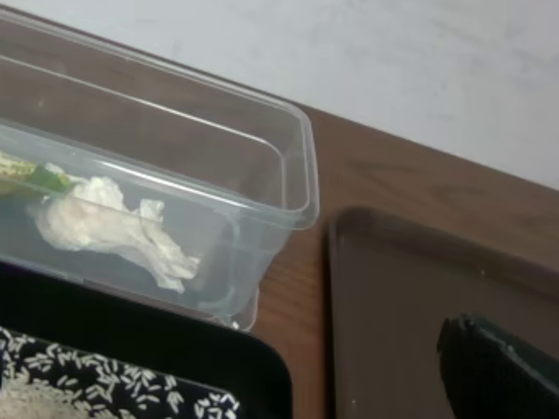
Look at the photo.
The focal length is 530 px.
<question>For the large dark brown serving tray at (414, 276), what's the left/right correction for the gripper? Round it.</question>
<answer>Best guess: 16 cm right.</answer>
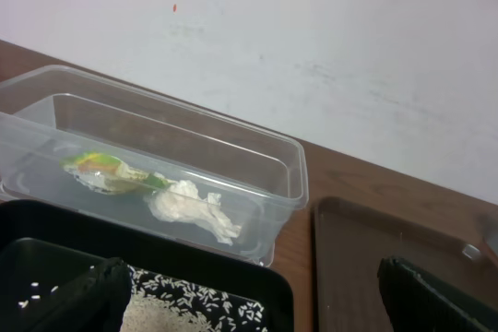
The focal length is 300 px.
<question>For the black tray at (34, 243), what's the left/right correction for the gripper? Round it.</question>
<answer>Best guess: 20 cm left.</answer>
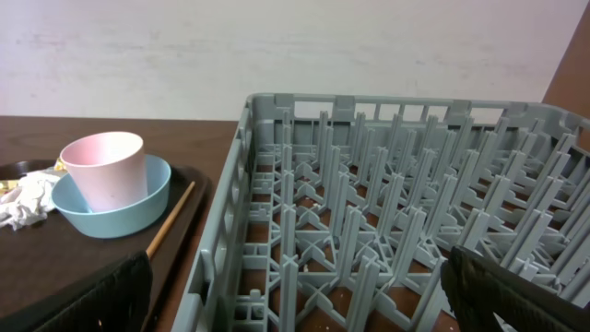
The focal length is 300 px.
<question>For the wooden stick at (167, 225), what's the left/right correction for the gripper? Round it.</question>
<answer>Best guess: 14 cm left.</answer>
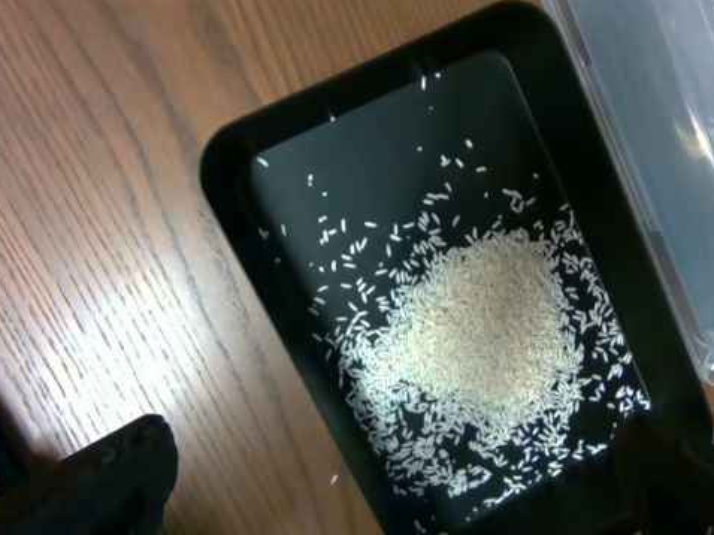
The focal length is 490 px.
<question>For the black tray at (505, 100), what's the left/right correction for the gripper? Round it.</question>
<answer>Best guess: 6 cm right.</answer>
